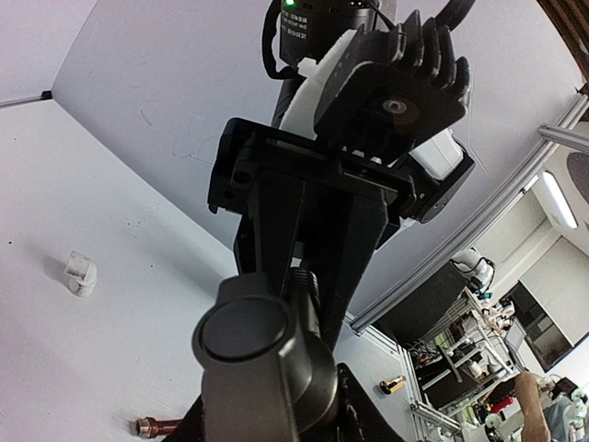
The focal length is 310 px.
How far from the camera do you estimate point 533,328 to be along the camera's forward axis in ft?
12.71

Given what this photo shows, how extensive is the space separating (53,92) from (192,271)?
62.1 centimetres

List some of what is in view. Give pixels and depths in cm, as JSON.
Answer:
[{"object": "ceiling strip light", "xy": [560, 198], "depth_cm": 305.9}]

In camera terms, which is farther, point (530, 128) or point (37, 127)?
point (530, 128)

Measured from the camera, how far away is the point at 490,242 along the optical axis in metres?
4.65

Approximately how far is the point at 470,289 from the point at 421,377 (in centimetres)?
133.2

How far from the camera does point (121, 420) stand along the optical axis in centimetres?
27.9

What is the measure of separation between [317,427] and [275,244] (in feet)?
0.23

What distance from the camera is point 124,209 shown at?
557mm

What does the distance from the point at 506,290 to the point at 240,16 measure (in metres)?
6.33

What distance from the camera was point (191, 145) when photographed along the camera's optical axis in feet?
2.18

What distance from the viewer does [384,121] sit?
0.09 m

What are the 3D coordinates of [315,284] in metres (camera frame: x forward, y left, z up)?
(0.130, -0.012, -0.029)

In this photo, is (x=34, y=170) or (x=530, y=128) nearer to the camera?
(x=34, y=170)

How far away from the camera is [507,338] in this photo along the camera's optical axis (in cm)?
193.2

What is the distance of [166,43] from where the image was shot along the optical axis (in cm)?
58.6

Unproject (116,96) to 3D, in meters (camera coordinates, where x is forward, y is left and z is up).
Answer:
(0.631, 0.402, 0.282)

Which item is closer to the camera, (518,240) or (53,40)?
(53,40)
